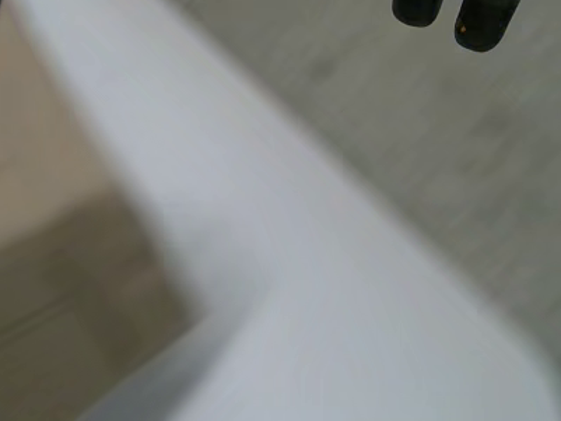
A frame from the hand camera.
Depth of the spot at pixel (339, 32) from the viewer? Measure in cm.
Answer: 62.7
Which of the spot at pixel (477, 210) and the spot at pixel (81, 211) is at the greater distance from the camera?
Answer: spot at pixel (477, 210)
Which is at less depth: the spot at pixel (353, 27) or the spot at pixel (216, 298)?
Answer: spot at pixel (216, 298)
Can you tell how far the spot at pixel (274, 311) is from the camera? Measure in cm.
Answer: 41.0
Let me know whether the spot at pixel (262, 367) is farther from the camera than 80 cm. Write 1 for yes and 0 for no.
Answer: 0
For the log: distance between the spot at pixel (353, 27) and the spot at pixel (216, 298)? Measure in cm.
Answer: 38.8
